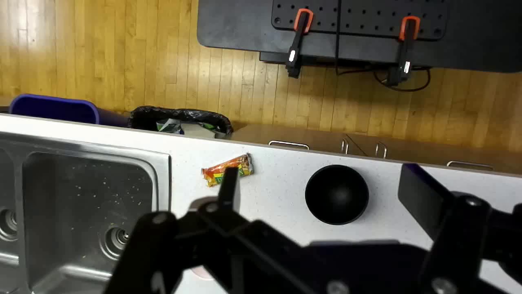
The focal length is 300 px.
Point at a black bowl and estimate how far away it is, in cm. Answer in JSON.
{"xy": [336, 195], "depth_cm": 64.4}
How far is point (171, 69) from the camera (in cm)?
162.5
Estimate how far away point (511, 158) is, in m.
1.253
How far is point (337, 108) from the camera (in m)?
1.541
